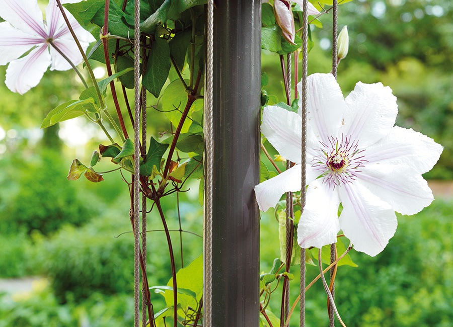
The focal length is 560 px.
Depth reading at the white clematis flower at pixel column 350, row 164 (mm)?
=> about 447 millimeters
Camera distance of the reddish vine stem at pixel column 181, row 123 (mm)?
=> about 482 millimeters
Which is closest to the camera between the point at column 17, row 20 and the white petal with veins at pixel column 365, row 219?
=> the white petal with veins at pixel column 365, row 219
Estimate how far the white petal with veins at pixel column 365, row 219 lies from the white clematis flower at pixel column 350, row 164 in the physical scene. Use mm.
=> about 48 millimeters
Guess how far the point at column 247, row 158 is from the lens. Use mm.
=> about 452 millimeters
